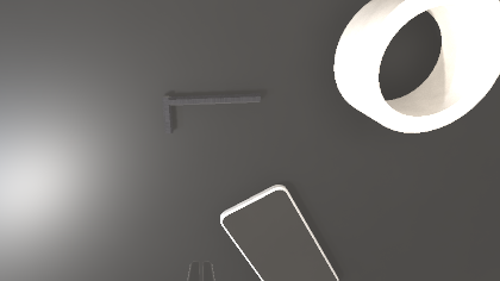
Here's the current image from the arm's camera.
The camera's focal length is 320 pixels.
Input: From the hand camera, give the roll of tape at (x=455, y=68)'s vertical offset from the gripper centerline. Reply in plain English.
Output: Measured in the wrist cam image, the roll of tape's vertical distance from the end effector's aim line is 3.6 cm up.
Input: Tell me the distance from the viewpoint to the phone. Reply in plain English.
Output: The z-distance from the camera to the phone is 34.6 cm.
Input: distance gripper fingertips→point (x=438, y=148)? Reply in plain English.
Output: Straight-line range from the fingertips to point (x=438, y=148): 30.6 cm.
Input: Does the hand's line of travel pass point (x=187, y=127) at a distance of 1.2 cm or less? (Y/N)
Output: N
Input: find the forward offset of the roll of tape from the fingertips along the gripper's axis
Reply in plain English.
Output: The remaining forward travel before the fingers are even with the roll of tape is 17.9 cm.
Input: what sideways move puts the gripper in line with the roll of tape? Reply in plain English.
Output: The lateral shift required before the jaws line up with the roll of tape is 20.0 cm to the right.
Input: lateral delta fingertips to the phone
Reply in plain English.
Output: The arm's lateral step to align the jaws with the phone is 8.3 cm to the right.
